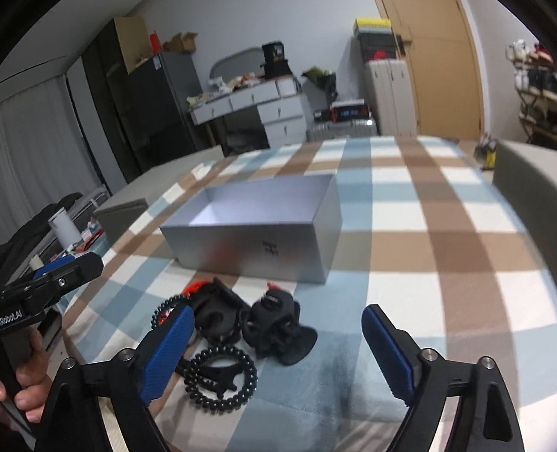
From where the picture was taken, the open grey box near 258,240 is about 19.0 centimeters away.
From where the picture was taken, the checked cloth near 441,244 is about 18.6 centimeters away.
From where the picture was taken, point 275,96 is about 152.3 centimeters away.
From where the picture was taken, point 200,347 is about 16.6 centimeters away.
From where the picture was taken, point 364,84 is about 166.6 centimeters away.
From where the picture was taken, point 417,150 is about 40.5 centimeters away.
